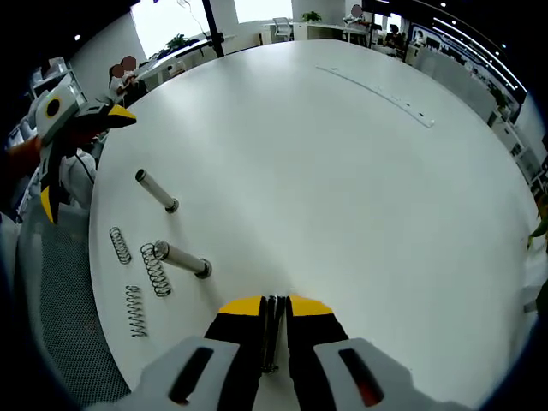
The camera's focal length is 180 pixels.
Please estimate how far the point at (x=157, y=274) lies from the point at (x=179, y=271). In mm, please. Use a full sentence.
Between the point at (x=157, y=274) and the point at (x=179, y=271), the distance is 27 mm.
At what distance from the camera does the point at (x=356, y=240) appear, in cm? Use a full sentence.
Seen from the camera, the point at (x=356, y=240) lies at a depth of 13.8 cm.
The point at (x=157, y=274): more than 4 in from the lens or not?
Yes
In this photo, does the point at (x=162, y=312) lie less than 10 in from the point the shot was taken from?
Yes
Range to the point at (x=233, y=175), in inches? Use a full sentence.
The point at (x=233, y=175) is at a depth of 7.1 in.
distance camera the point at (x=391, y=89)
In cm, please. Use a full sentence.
The camera sees the point at (x=391, y=89) at a depth of 27.0 cm.
